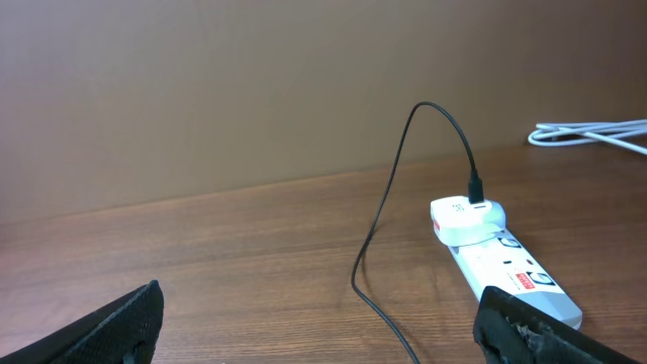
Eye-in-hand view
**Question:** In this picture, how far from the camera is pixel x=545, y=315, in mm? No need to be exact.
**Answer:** 72 millimetres

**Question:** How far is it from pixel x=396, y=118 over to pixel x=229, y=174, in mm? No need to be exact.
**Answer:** 338 millimetres

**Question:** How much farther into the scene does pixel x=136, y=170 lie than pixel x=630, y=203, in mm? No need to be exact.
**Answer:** 278 millimetres

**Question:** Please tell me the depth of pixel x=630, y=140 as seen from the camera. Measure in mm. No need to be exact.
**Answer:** 512 millimetres

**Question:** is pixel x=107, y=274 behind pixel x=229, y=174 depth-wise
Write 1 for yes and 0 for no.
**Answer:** 0

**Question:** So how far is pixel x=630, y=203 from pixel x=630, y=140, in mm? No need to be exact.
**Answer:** 200 millimetres

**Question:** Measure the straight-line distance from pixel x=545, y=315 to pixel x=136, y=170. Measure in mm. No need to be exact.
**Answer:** 728 millimetres

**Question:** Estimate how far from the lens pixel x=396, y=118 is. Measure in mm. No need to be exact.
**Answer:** 585 millimetres

